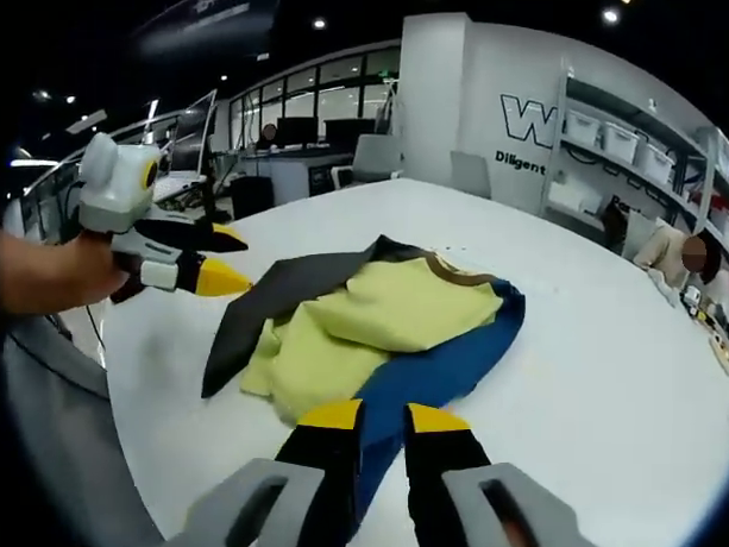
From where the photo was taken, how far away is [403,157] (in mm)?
2374

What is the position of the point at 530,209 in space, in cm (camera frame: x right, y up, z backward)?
(161.6, 65.6, -201.7)

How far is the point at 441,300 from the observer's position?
12.48 inches

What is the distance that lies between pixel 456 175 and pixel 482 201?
1001 mm

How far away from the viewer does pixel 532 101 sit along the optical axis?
5.105 feet

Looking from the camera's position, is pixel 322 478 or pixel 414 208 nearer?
pixel 322 478

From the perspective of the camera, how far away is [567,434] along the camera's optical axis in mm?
143

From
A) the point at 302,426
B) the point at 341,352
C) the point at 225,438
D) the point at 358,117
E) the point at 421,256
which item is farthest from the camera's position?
the point at 358,117

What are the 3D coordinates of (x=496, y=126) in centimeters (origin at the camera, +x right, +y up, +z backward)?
(125.9, 147.3, -190.6)

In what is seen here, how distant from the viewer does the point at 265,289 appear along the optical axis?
12.63 inches

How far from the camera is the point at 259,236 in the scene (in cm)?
50.0

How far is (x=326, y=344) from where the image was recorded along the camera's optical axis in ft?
0.78

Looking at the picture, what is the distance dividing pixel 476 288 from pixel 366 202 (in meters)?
0.47

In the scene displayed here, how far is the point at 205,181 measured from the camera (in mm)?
532

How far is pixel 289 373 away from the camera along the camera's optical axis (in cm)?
19.6

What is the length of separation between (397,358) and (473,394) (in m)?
0.08

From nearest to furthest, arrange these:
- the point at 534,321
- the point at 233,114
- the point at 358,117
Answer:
the point at 534,321 → the point at 358,117 → the point at 233,114

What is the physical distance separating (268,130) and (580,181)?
11.021 feet

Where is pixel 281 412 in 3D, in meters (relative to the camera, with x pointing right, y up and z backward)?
(-0.069, -0.110, -0.173)

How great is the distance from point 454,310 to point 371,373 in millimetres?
142

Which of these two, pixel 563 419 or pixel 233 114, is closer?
pixel 563 419

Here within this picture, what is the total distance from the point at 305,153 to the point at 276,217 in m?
1.91

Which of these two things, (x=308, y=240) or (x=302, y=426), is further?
(x=308, y=240)
